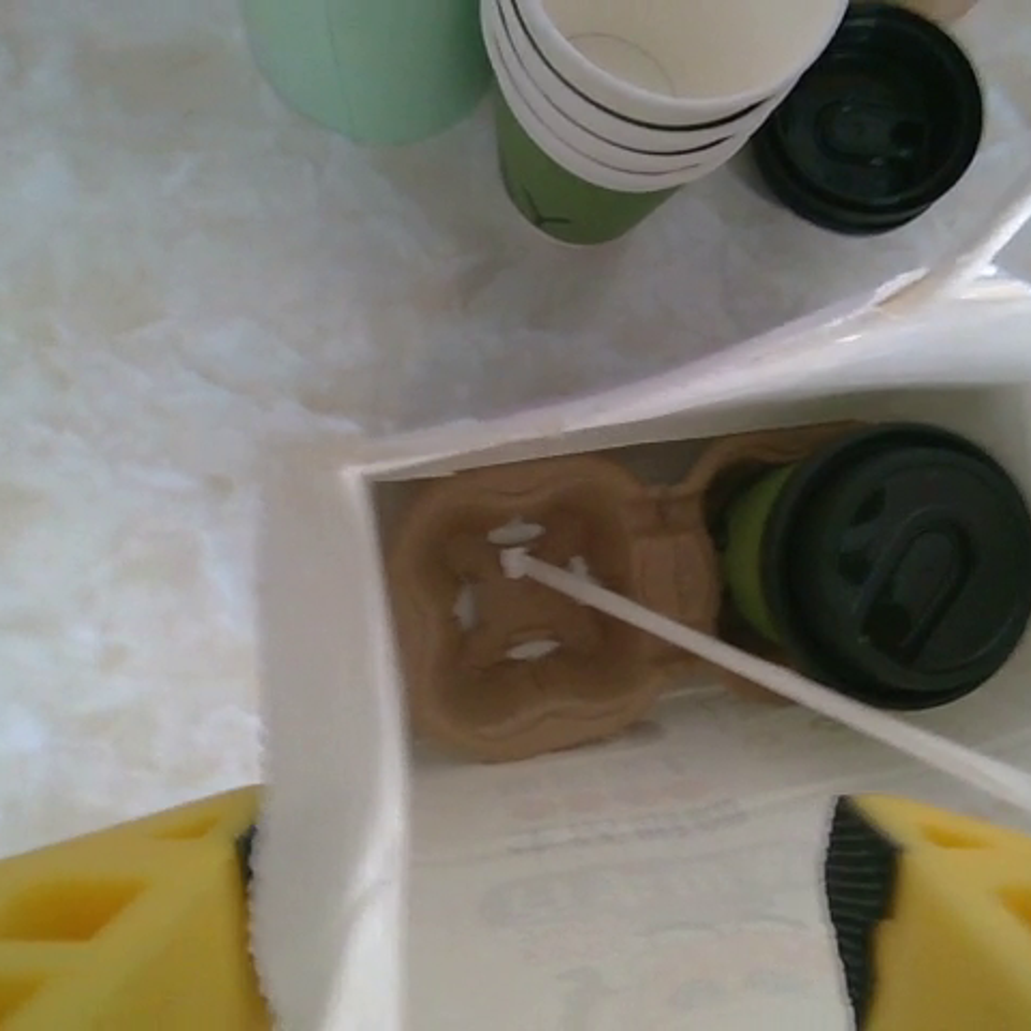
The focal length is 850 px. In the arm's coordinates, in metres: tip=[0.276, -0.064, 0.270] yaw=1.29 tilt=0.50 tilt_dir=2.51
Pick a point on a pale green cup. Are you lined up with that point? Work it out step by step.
Pale green cup: at (364, 65)
Where the gripper would land: (453, 615)
Offset right in the picture ≈ -0.034 m
Offset up in the picture ≈ 0.191 m
Picture right, in the arm's axes = (cos(yaw), sin(yaw)) = (cos(1.29), sin(1.29)) = (0.277, 0.961)
Picture up, in the arm's axes = (-sin(yaw), cos(yaw)) = (-0.961, 0.277)
Move = offset right × picture right + offset up × picture up = -0.034 × (0.277, 0.961) + 0.191 × (-0.961, 0.277) = (-0.193, 0.020) m
Target = tip + move = (0.276, -0.064) + (-0.193, 0.020) = (0.083, -0.044) m
Distance to move = √((-0.193)² + 0.020²) = 0.194 m
Lined up (within 0.02 m)? 0.194 ≥ 0.02, so no
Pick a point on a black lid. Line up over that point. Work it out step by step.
Black lid: at (868, 119)
Where the gripper would land: (453, 615)
Offset right in the picture ≈ 0.170 m
Offset up in the picture ≈ 0.208 m
Picture right, in the arm's axes = (cos(yaw), sin(yaw)) = (cos(1.29), sin(1.29)) = (0.277, 0.961)
Picture up, in the arm's axes = (-sin(yaw), cos(yaw)) = (-0.961, 0.277)
Move = offset right × picture right + offset up × picture up = 0.170 × (0.277, 0.961) + 0.208 × (-0.961, 0.277) = (-0.153, 0.221) m
Target = tip + move = (0.276, -0.064) + (-0.153, 0.221) = (0.123, 0.157) m
Distance to move = √((-0.153)² + 0.221²) = 0.269 m
Lined up to begin with (within 0.02 m)? 0.269 ≥ 0.02, so no
